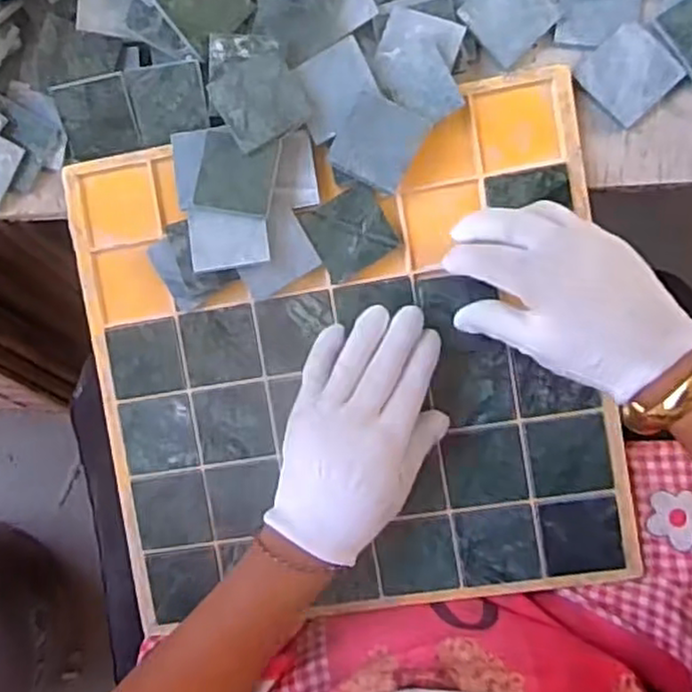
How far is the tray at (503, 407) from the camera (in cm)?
46.4
